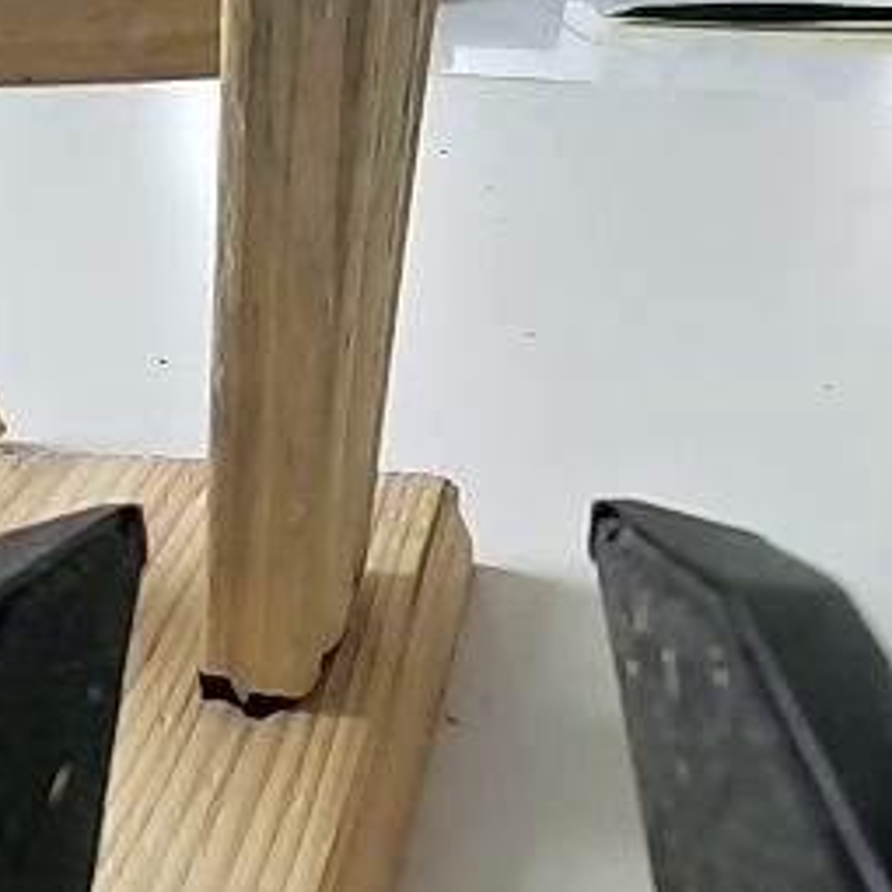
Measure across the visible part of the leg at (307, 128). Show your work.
True size ~ 2.5 cm
Opposite edges: (224, 122), (416, 137)
Size in pixels = sqrt((416 - 224)**2 + (137 - 122)**2) = 193 px
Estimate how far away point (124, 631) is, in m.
0.096
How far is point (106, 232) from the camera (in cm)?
41.2
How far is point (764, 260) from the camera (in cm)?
33.2
